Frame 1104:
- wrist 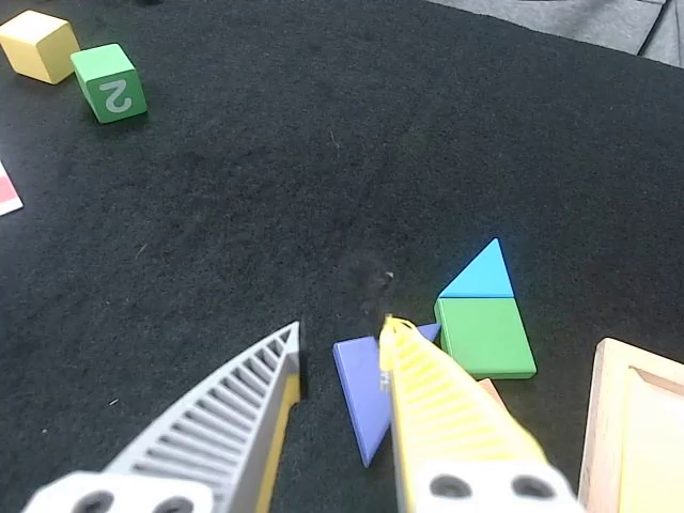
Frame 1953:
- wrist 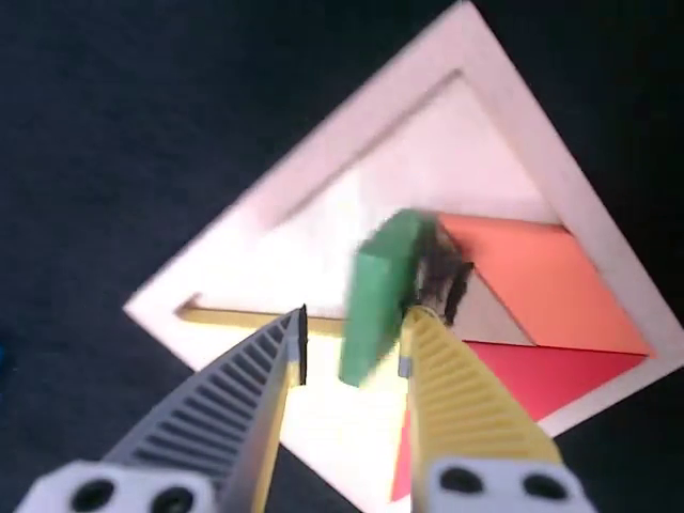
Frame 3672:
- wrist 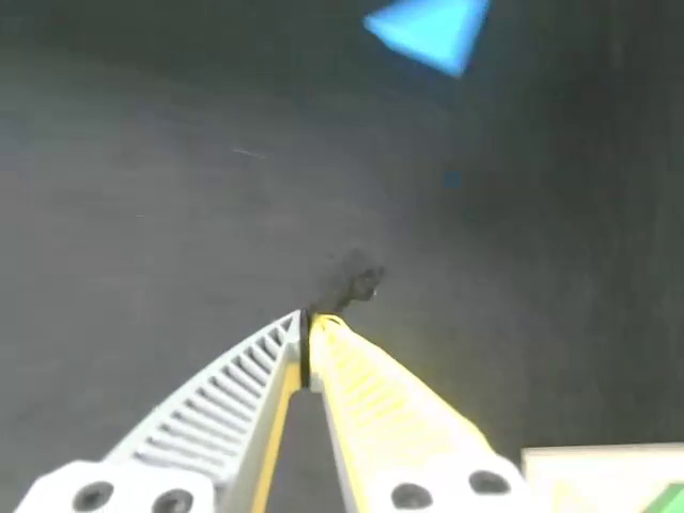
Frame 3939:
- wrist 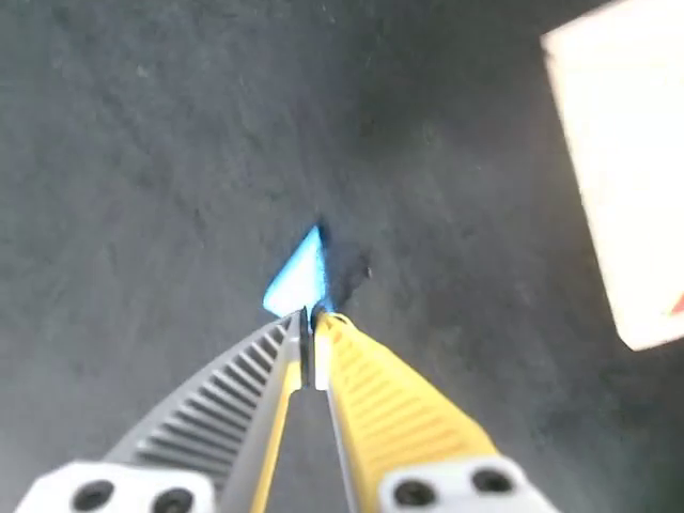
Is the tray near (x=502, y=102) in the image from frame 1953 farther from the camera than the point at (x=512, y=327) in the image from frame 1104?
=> no
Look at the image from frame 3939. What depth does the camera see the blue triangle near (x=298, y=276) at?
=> 17.3 centimetres
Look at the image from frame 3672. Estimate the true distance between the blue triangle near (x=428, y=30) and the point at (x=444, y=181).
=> 6.4 centimetres
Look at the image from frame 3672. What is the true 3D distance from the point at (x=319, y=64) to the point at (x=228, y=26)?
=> 4.5 centimetres
